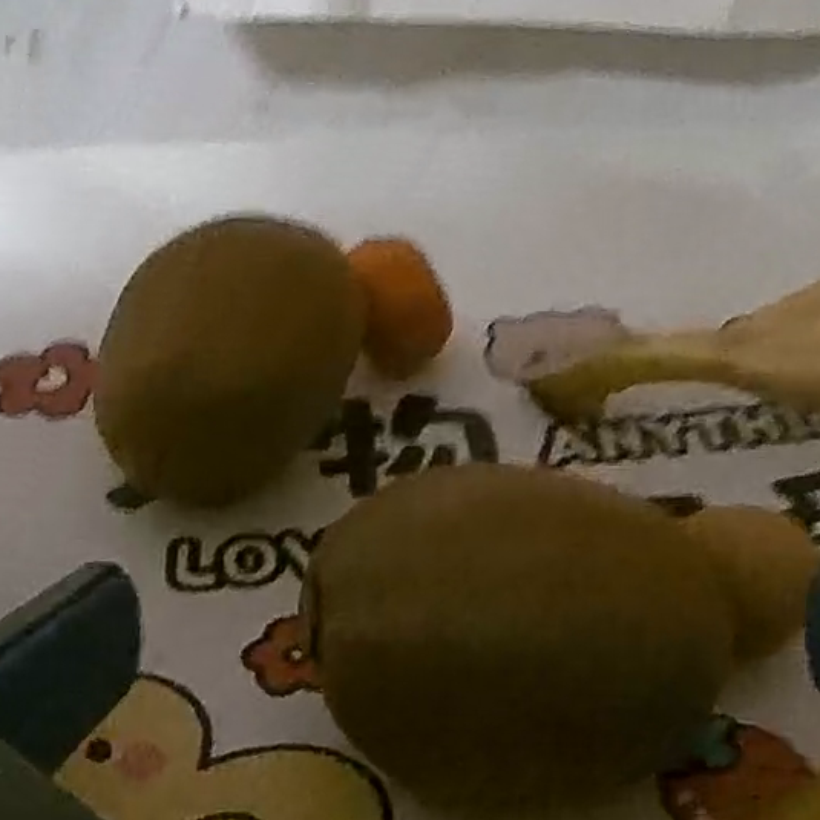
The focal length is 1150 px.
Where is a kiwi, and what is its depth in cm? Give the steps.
Pixel: (227, 354)
Edge pixels: (178, 502), (273, 218)
Apparent span = √((273 − 178)² + (502 − 218)²) = 299 px
Real span ≈ 6.0 cm
Depth = focal length × real span / apparent span = 1150 × 6.0 / 299 = 23.1 cm
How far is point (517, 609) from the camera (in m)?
0.155
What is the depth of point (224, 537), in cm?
22.2
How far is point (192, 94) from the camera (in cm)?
36.7
